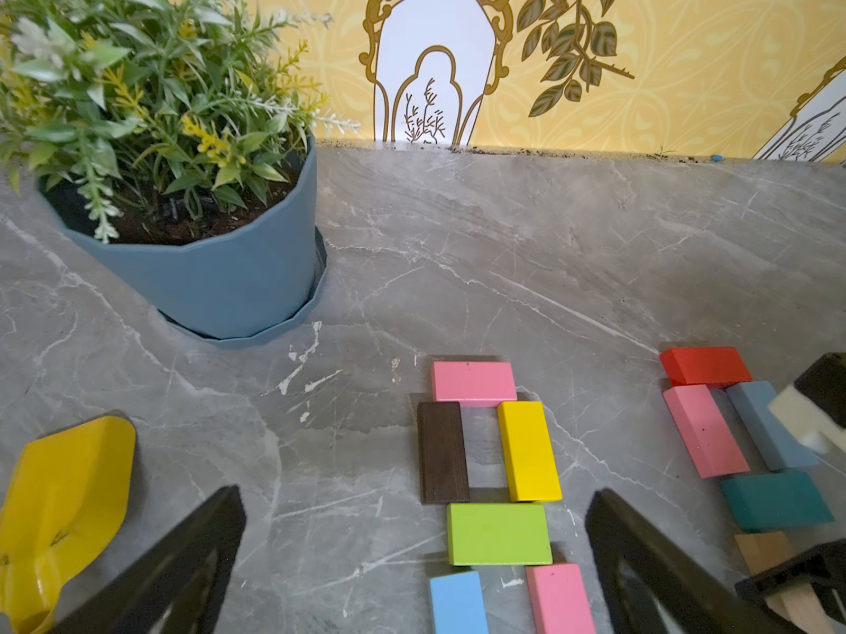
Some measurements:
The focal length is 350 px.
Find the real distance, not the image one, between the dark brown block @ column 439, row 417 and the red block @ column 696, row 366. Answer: My estimate is 217 mm.
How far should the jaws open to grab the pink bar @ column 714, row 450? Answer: Maybe 34 mm.
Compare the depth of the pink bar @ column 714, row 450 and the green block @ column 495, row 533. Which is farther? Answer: Probably the pink bar.
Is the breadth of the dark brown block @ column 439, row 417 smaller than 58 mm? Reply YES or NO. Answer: YES
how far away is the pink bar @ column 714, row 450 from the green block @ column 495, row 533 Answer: I'd say 175 mm.
